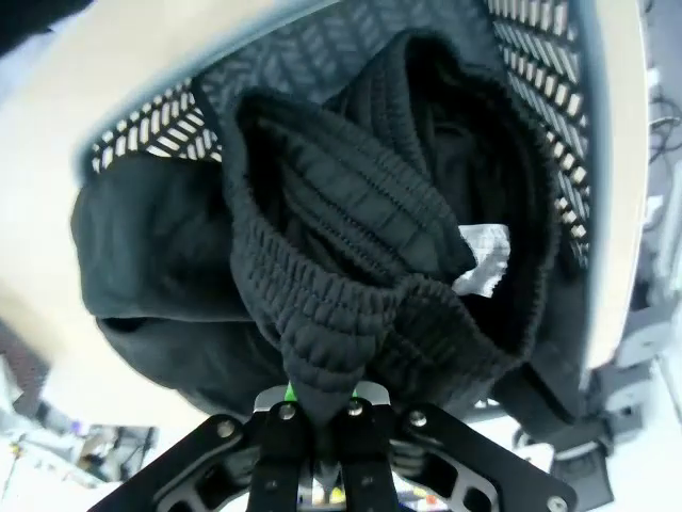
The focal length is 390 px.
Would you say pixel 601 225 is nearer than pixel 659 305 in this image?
Yes

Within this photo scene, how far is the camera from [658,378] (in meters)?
1.565

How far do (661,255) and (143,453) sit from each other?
15.500ft

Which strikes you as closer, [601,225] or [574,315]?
[601,225]

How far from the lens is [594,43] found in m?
0.097

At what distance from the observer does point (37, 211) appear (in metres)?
0.329

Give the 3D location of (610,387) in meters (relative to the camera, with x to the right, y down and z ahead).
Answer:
(1.324, 0.604, 1.516)

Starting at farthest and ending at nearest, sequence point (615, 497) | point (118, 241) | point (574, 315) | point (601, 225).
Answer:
1. point (615, 497)
2. point (574, 315)
3. point (601, 225)
4. point (118, 241)

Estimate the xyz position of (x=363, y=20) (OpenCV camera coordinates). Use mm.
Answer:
(14, -147, 203)

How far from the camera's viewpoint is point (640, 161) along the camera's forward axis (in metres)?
0.242

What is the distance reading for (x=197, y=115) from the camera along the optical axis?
24.3cm

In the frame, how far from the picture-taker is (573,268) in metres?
0.183

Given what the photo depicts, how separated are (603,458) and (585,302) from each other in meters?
2.465

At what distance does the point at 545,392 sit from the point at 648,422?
238.7 cm

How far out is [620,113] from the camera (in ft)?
0.719

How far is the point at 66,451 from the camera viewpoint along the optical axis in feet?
6.681

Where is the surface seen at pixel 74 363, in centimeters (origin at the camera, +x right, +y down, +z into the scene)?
(-47.7, 17.6, 56.5)

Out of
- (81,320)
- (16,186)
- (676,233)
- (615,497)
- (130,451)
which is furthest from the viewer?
(130,451)

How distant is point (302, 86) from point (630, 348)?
5.119ft

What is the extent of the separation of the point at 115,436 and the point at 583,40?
431.6 centimetres

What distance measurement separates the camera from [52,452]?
1.820 meters

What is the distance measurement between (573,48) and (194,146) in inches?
8.76

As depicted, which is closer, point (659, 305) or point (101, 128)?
point (101, 128)
